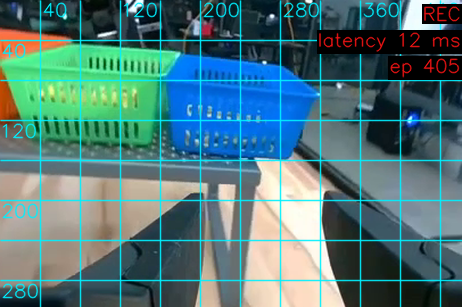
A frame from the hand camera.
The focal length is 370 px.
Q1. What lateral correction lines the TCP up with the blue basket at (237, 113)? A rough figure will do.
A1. I'd say 11mm to the left.

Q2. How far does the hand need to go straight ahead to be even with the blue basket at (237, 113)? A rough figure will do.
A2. About 162mm along the axis.

